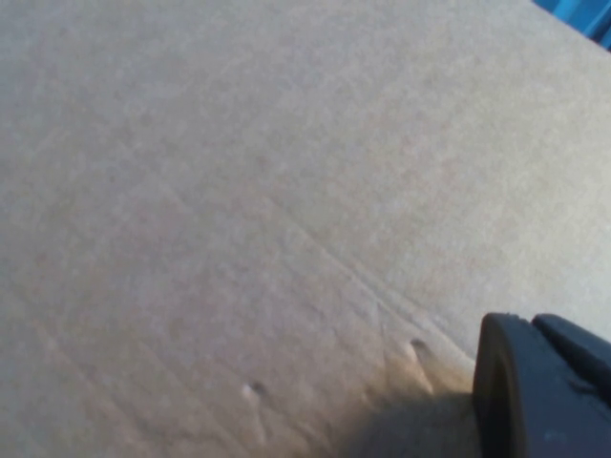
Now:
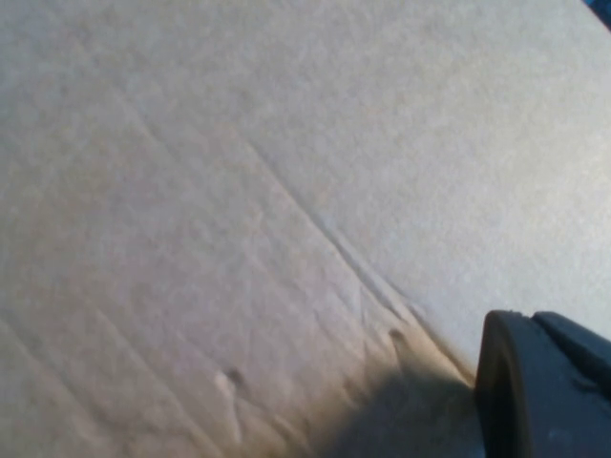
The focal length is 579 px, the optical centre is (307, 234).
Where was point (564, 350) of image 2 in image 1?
on the gripper
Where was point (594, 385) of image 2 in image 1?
on the gripper
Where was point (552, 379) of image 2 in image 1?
on the gripper
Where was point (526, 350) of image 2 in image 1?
on the gripper
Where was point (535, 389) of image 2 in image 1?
on the gripper
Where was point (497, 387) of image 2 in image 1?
on the gripper
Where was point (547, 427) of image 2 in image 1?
on the gripper
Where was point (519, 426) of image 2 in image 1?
on the gripper
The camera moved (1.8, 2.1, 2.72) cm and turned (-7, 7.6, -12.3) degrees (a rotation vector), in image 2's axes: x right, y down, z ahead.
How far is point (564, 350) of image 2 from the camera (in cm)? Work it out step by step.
Match in image 1: it moves with the camera, so can't triangulate
Depth ≈ 9.9 cm
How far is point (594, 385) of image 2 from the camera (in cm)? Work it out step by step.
Match in image 1: it moves with the camera, so can't triangulate
Depth ≈ 8.8 cm
